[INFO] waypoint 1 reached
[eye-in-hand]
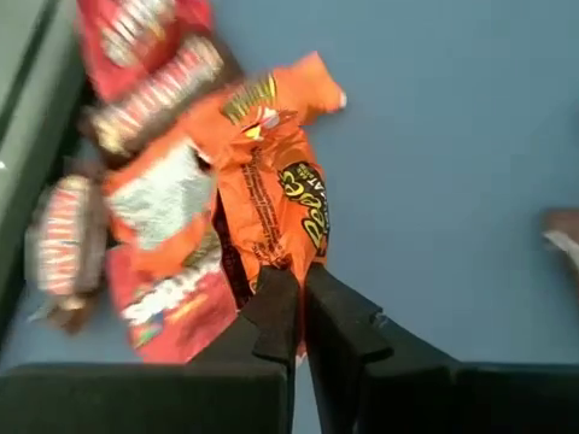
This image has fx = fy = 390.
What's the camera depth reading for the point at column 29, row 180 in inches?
8.1 inches
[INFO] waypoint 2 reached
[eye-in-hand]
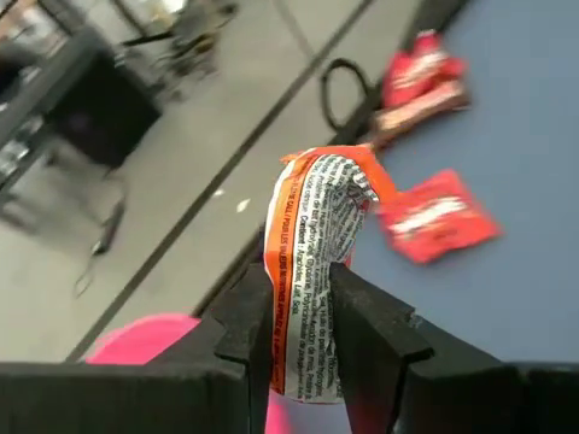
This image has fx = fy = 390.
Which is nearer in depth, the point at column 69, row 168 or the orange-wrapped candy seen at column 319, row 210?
The orange-wrapped candy seen at column 319, row 210
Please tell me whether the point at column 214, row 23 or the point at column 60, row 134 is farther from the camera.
The point at column 214, row 23
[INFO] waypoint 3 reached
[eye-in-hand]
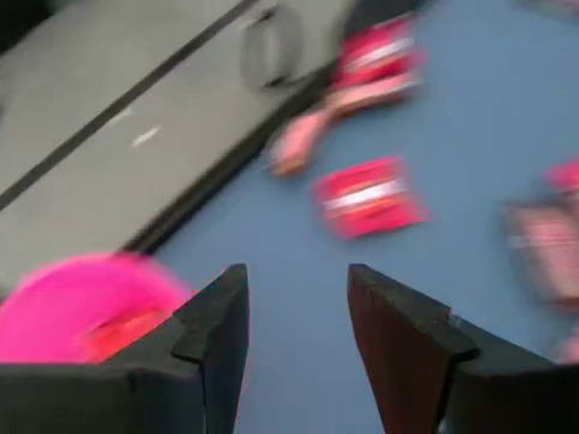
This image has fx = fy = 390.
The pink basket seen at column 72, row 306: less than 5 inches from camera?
No
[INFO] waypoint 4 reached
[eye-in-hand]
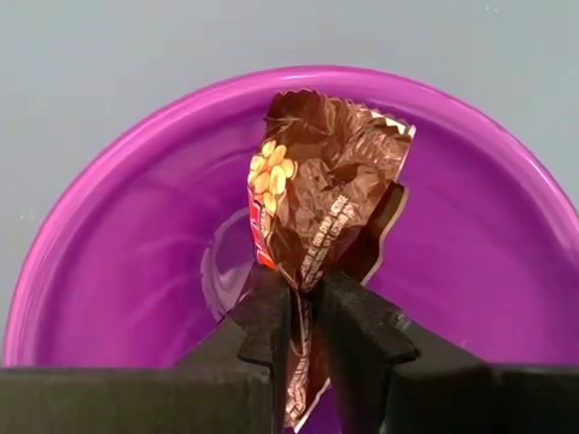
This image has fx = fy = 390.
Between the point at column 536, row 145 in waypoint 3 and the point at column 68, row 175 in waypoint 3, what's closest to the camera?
The point at column 536, row 145 in waypoint 3
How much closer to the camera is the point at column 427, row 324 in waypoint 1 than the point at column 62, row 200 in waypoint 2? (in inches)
83.7 inches
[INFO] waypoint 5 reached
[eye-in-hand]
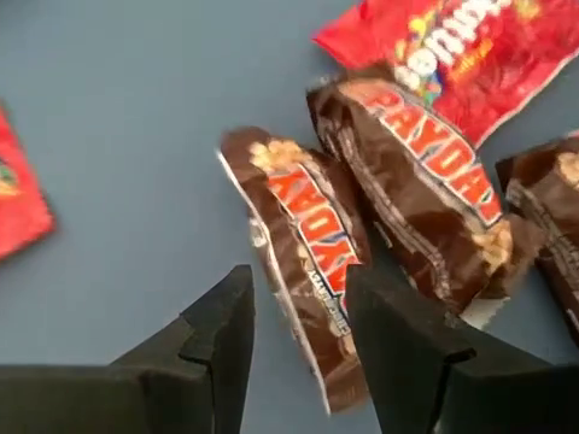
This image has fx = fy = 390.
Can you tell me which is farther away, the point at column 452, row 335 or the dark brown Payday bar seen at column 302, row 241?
The dark brown Payday bar seen at column 302, row 241
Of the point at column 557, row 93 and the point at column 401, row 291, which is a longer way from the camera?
The point at column 557, row 93
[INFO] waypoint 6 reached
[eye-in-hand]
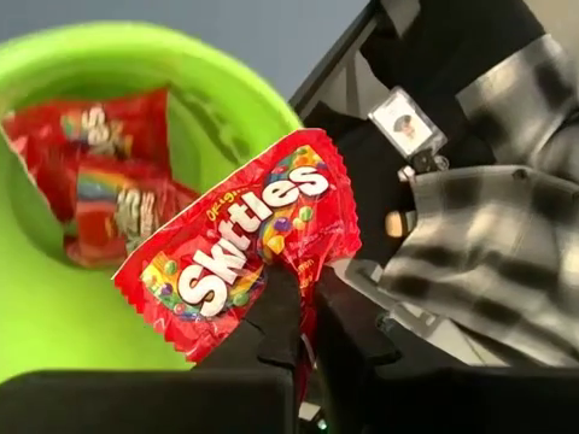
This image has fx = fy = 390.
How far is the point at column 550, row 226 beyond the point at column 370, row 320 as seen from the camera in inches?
20.2 inches
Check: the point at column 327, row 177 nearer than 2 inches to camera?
No
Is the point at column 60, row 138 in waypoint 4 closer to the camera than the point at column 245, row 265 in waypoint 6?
No
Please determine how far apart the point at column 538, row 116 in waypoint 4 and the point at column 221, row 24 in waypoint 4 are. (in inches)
7.8 inches
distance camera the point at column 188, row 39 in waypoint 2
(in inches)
97.2 inches
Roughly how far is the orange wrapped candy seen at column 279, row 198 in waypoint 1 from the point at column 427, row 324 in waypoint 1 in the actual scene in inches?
4.0 inches
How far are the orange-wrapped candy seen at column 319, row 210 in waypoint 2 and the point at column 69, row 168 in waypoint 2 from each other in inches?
110.2 inches
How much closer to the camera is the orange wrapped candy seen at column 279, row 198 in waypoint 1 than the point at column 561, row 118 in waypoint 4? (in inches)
5.5 inches
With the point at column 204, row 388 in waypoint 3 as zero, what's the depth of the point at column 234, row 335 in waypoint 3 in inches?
0.9 inches
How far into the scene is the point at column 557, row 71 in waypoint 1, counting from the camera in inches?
7.2 inches
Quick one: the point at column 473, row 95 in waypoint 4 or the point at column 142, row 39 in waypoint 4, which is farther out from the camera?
The point at column 473, row 95 in waypoint 4
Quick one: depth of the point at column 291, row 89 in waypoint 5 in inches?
6.3 inches
